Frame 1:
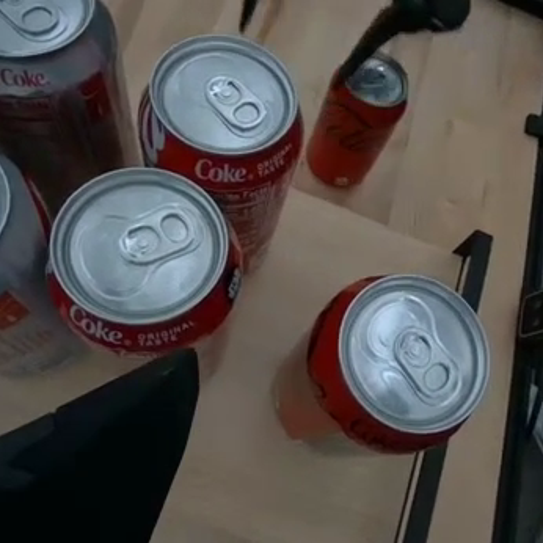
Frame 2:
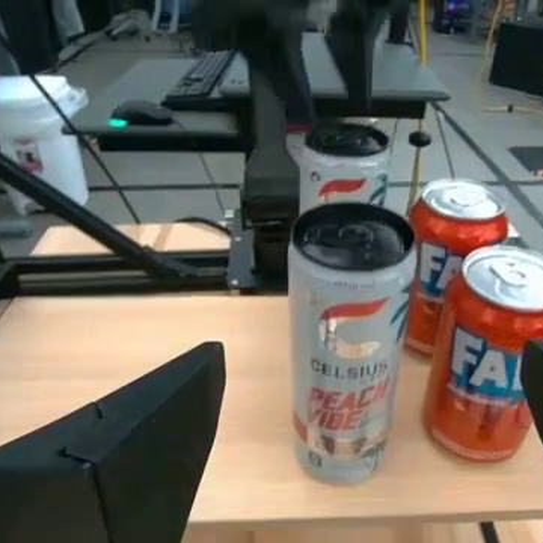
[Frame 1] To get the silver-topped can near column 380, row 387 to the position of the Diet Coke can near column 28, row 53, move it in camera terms 12.1 cm left, 11.3 cm up and 1.1 cm forward.
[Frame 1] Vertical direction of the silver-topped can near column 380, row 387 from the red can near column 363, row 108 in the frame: down
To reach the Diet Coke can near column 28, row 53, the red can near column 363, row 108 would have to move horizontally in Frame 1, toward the left.
